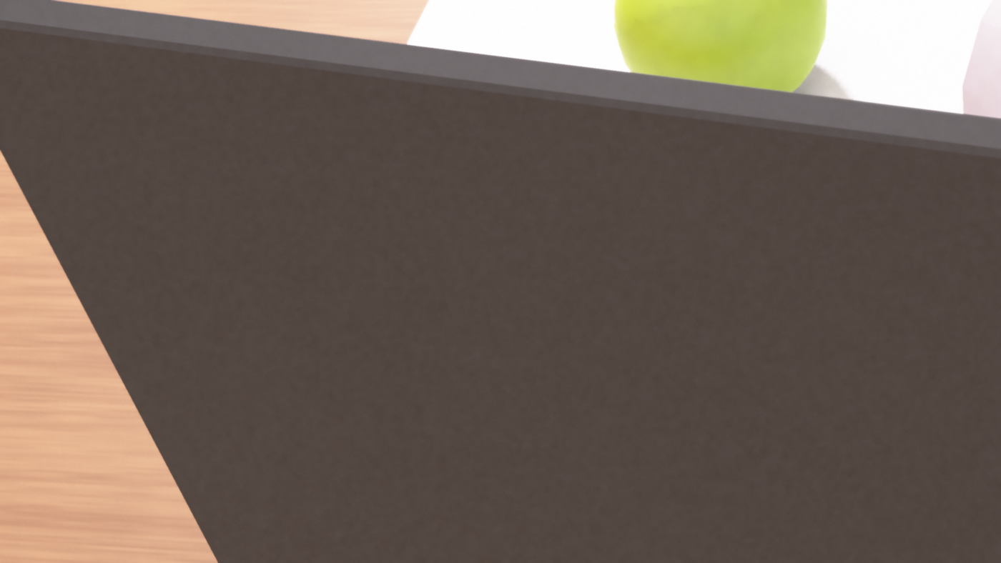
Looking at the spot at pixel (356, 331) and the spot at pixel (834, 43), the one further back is the spot at pixel (834, 43).
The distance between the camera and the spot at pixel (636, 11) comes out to 120.0 centimetres.
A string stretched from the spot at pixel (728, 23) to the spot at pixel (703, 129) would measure 62.1 centimetres.
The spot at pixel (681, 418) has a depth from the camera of 63.5 centimetres.
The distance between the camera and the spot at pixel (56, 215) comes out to 66.9 centimetres.
